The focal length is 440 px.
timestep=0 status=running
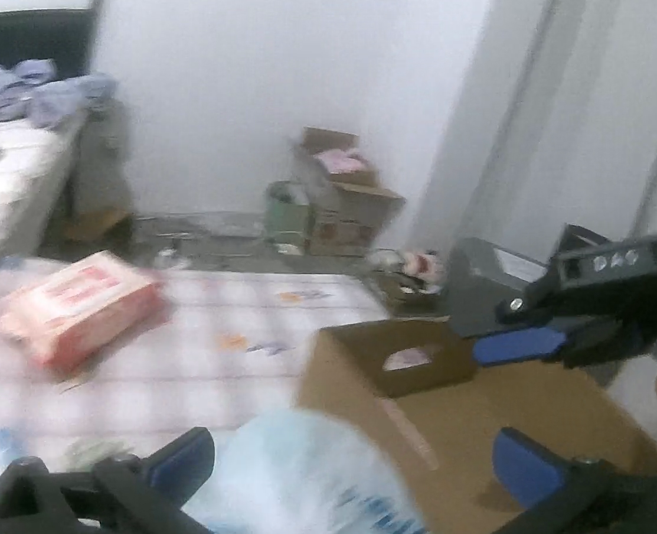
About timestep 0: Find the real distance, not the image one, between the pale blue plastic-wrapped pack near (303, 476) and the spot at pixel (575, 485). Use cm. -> 19.0
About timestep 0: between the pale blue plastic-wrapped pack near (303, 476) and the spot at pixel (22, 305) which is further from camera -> spot at pixel (22, 305)
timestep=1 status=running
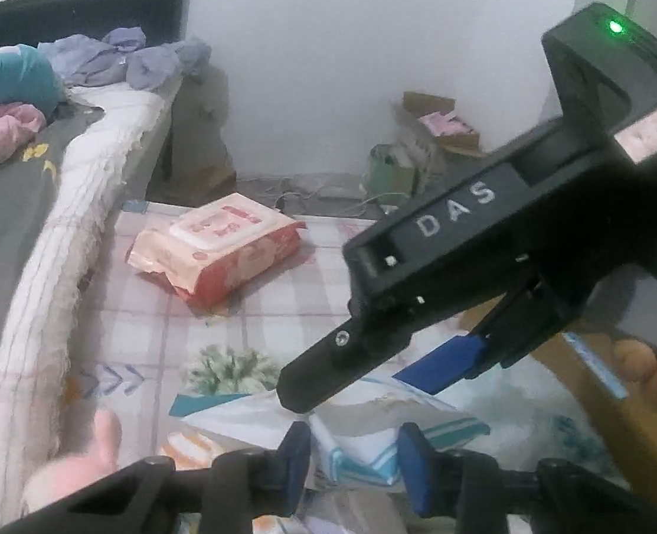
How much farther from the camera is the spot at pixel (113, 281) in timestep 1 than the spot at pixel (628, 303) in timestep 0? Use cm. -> 27.6
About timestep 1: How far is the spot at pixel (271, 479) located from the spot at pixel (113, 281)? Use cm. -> 42.1
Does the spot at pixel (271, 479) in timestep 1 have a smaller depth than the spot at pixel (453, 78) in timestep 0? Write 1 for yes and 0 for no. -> 1
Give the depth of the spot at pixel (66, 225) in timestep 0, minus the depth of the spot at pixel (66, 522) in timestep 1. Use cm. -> 124.8
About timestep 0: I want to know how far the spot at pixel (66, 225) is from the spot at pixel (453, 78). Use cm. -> 146.4
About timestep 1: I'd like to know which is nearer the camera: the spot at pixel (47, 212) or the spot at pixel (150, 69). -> spot at pixel (47, 212)
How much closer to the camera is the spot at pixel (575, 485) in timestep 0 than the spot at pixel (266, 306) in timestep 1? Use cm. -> 38.4
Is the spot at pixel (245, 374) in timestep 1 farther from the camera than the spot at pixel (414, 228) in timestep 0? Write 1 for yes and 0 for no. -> 0
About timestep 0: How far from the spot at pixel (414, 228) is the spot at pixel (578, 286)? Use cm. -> 156.5
